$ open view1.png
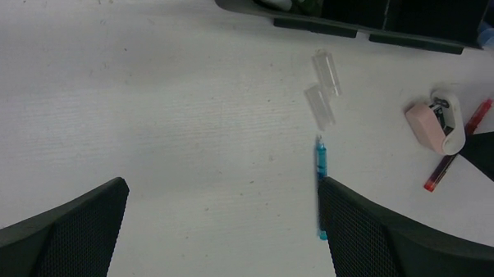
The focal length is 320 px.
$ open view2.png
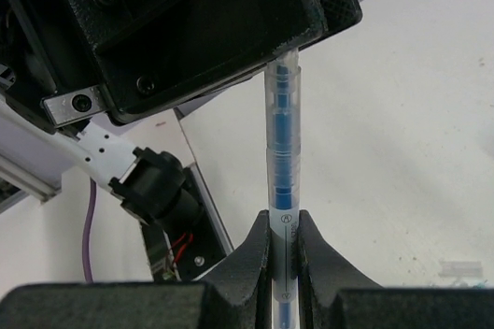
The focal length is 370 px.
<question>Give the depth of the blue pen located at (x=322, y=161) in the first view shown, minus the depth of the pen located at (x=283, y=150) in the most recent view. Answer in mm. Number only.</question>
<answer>210</answer>
